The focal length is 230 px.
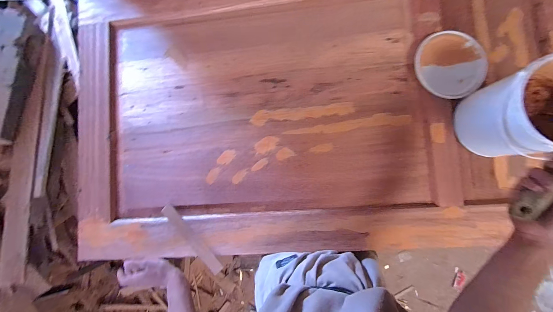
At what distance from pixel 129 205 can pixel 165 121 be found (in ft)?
0.887

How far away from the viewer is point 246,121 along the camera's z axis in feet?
2.189

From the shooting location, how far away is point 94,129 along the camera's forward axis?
0.710 metres

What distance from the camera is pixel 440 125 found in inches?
23.98

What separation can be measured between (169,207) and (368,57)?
699 mm

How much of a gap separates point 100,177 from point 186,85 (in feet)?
1.253

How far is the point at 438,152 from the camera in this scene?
2.006 ft

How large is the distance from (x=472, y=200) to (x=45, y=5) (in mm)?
1813

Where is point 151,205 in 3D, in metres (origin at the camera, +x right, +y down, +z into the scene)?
(-0.372, 0.145, 0.695)

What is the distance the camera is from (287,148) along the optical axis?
651 mm

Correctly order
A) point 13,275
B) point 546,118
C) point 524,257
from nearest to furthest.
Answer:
point 524,257 → point 546,118 → point 13,275

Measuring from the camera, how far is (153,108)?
2.320ft

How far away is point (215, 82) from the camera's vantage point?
69.4 centimetres

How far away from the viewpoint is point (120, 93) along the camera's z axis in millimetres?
723

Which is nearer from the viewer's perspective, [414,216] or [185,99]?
[414,216]

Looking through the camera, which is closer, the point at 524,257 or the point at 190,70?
the point at 524,257

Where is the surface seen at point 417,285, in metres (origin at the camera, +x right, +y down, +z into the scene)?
(0.881, 0.803, 1.462)

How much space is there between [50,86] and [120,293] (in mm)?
1303

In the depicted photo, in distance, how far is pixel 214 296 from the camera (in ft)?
5.001

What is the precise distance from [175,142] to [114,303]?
1489 mm

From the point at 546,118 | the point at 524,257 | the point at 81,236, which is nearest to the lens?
the point at 524,257

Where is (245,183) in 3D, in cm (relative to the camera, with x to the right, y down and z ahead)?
(-8.7, 7.8, 66.3)

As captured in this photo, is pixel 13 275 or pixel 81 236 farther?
pixel 13 275
